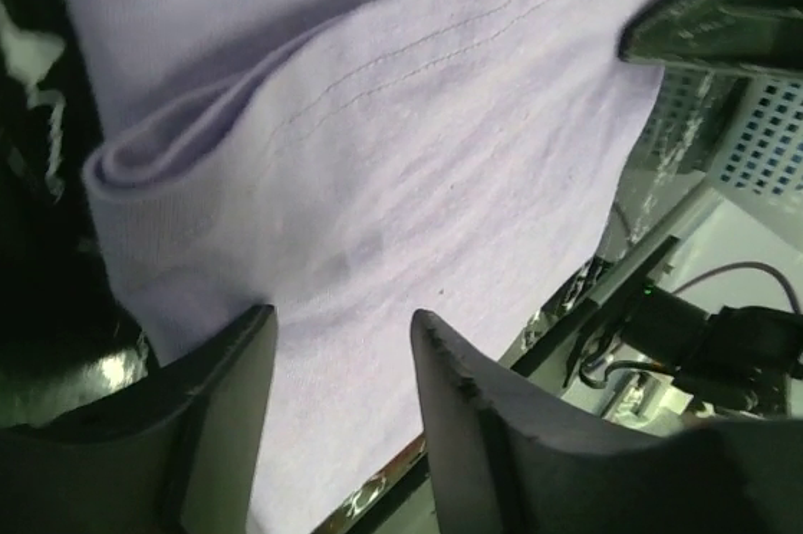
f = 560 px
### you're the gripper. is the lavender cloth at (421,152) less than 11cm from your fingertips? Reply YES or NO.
YES.

